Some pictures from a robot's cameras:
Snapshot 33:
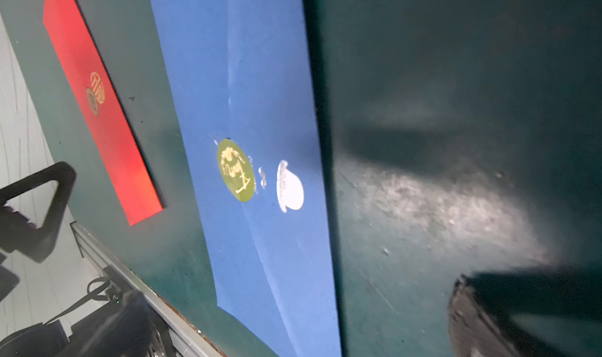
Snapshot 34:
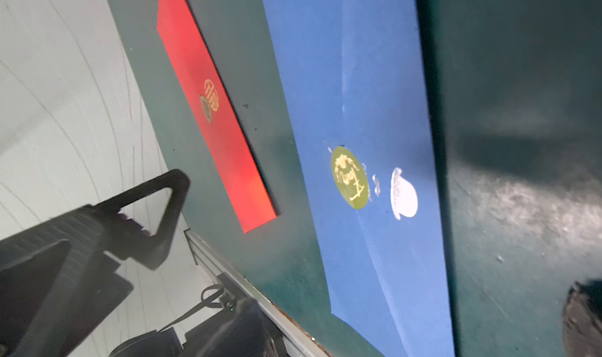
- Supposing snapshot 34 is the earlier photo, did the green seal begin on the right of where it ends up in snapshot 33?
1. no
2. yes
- 2
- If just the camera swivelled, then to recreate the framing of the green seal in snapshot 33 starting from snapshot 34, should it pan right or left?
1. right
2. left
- 1
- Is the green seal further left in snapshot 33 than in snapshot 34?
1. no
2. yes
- 2
